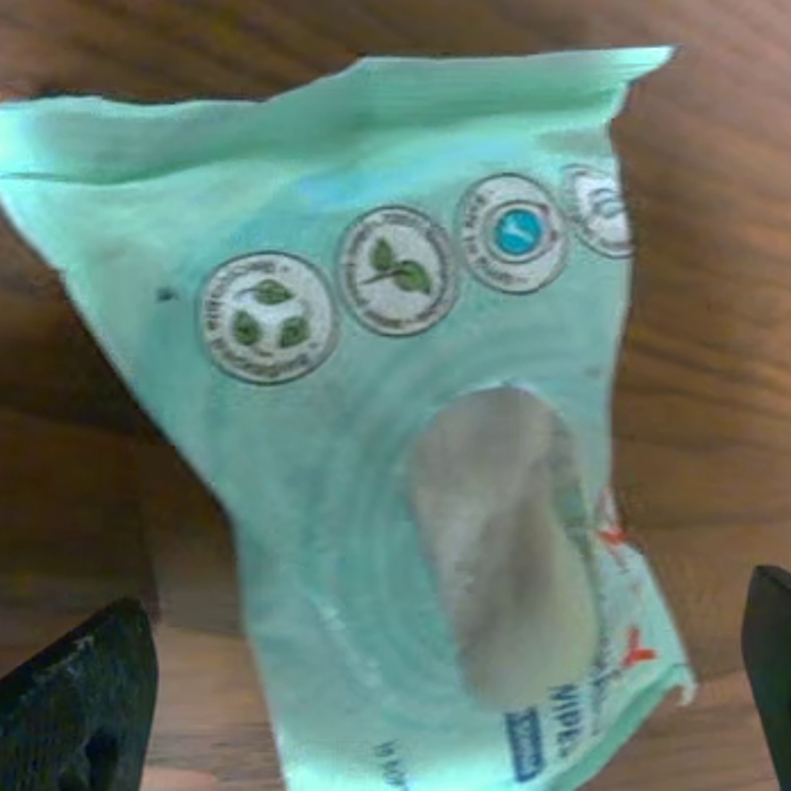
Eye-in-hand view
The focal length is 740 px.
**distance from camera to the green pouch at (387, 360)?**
0.080 metres

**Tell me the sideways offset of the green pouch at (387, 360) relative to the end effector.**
0.004 metres to the left

